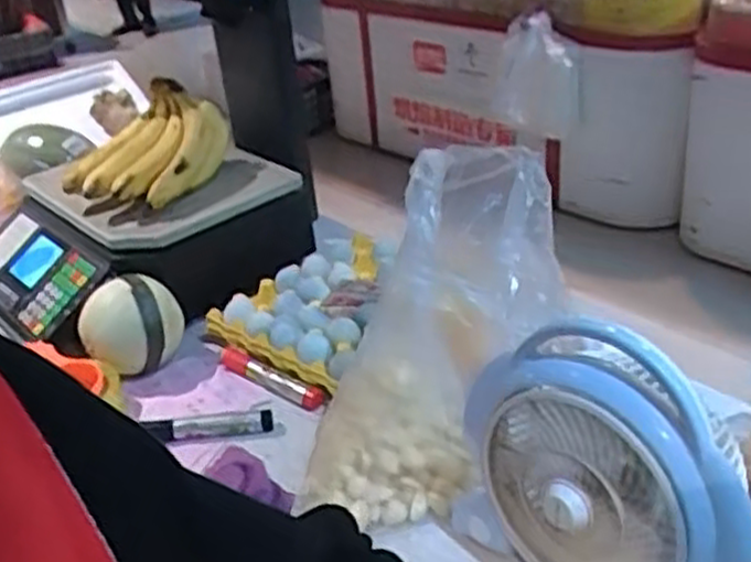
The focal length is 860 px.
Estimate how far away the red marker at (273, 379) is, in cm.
106.2
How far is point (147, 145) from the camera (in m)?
1.16
